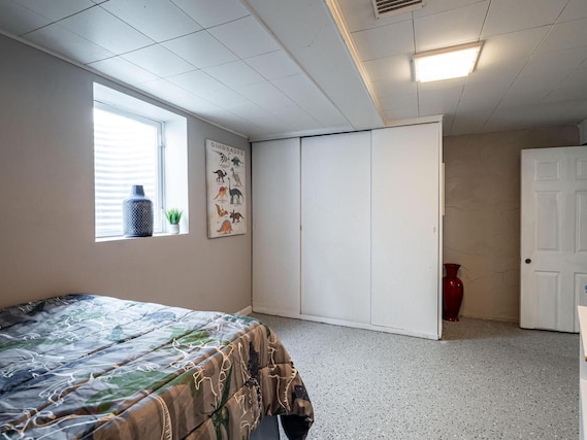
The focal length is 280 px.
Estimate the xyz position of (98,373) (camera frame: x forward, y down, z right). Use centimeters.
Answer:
(91, 49, -62)

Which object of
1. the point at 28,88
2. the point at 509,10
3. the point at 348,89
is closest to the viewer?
the point at 509,10

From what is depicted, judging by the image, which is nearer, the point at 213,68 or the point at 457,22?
the point at 457,22

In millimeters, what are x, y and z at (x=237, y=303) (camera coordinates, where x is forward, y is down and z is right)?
(3489, 1030, -682)

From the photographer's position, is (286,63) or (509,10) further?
(286,63)

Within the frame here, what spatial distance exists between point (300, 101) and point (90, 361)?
225 centimetres

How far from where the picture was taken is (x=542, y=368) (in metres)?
2.27

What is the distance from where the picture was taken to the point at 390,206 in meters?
3.07

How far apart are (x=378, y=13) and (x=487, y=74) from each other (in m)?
1.15

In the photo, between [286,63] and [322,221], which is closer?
[286,63]

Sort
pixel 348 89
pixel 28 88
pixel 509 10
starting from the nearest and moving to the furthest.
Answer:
pixel 509 10, pixel 28 88, pixel 348 89

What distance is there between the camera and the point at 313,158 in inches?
136

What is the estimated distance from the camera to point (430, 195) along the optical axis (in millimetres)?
2883

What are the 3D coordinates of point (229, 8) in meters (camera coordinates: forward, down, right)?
(1.33, -1.00, -0.30)

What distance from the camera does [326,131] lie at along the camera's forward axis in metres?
3.30

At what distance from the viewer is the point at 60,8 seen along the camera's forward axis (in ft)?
4.52

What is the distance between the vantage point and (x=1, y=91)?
1.55m

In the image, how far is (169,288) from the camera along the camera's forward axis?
8.31 feet

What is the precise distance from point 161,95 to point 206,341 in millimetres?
2070

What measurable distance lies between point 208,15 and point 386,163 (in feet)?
7.36

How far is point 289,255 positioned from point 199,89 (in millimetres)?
2131

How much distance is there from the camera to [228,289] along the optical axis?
3.33m

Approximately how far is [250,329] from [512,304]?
140 inches
